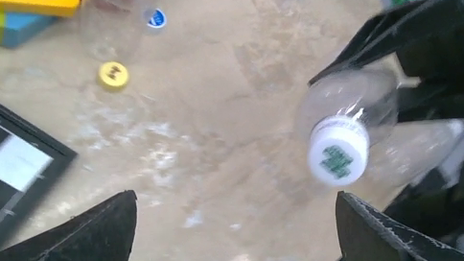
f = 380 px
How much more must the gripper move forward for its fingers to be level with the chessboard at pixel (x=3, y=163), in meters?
0.105 m
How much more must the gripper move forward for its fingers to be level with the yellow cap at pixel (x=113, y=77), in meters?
0.224 m
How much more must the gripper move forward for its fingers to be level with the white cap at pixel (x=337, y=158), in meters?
0.035 m
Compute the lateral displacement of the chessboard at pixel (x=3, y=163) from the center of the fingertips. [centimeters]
19.5 cm left
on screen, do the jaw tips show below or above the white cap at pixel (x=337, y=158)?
Below
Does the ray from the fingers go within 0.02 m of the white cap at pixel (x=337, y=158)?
Nope
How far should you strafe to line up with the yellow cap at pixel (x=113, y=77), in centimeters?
13.7 cm left
